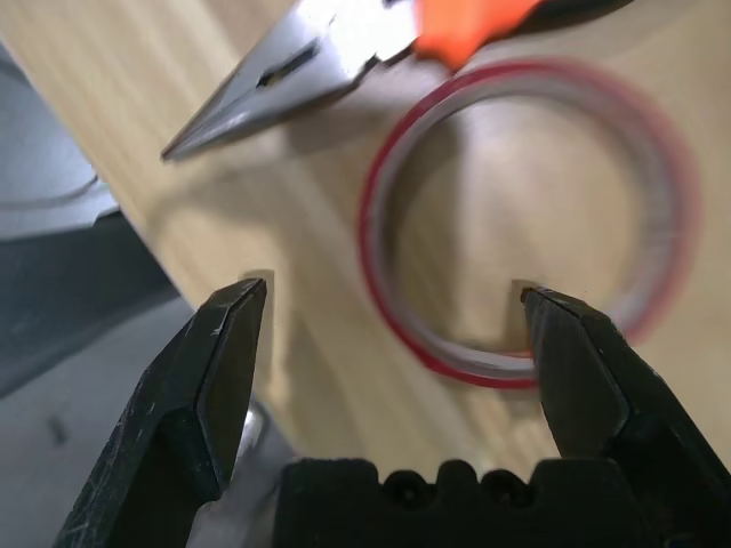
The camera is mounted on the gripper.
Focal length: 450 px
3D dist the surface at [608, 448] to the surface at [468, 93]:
3.6 in
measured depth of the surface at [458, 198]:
5.0 in
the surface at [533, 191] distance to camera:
5.0 in
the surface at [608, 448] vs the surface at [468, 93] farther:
the surface at [468, 93]
